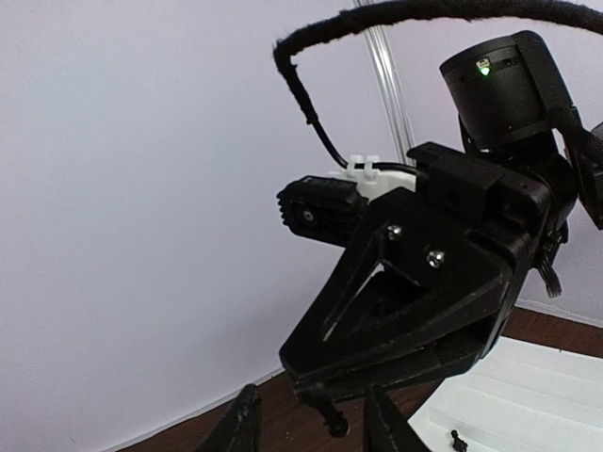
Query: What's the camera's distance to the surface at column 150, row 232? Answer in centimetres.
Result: The surface at column 150, row 232 sits about 46.1 cm away.
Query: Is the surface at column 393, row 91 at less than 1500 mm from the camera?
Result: Yes
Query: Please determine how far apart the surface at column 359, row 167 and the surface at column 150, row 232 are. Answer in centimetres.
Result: Estimated: 39.9 cm.
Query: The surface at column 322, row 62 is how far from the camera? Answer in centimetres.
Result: Somewhere near 59.2 cm.
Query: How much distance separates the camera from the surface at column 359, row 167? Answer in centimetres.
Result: I'd estimate 18.1 cm.
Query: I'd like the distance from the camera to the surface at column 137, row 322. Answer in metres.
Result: The depth is 0.455 m.
